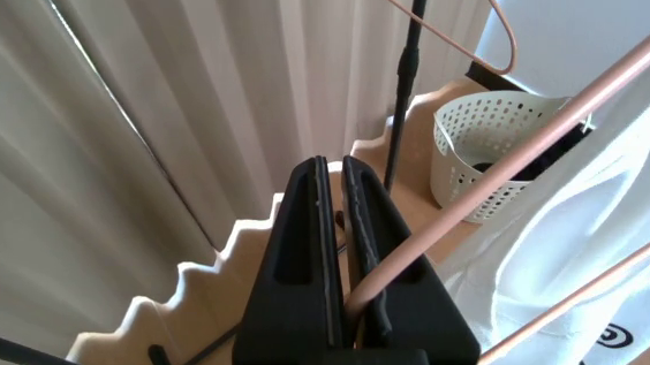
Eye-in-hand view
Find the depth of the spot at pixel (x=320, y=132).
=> 116.7 cm
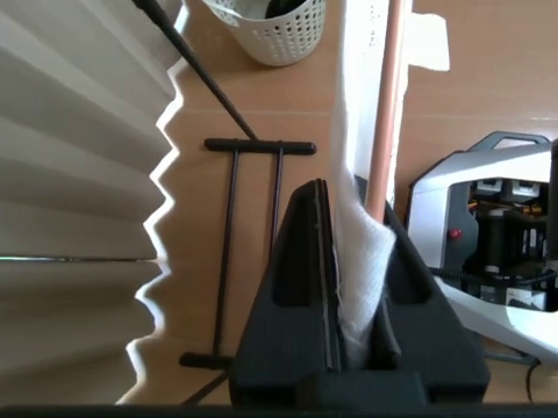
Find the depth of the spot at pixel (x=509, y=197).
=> 99.1 cm
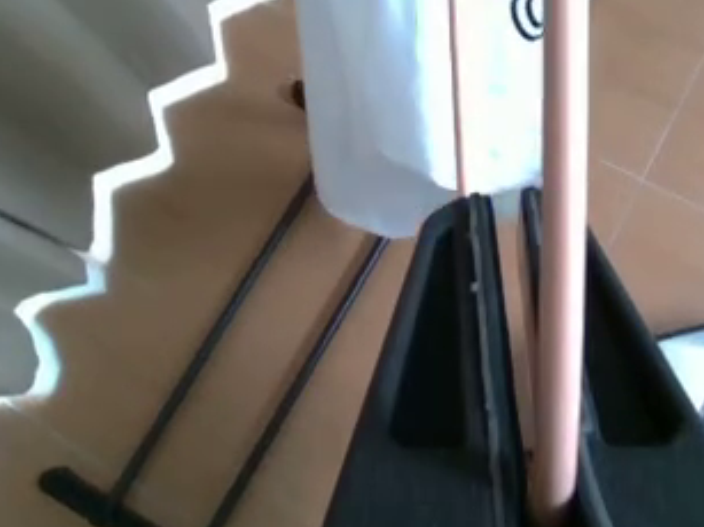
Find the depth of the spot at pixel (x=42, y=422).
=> 125.7 cm
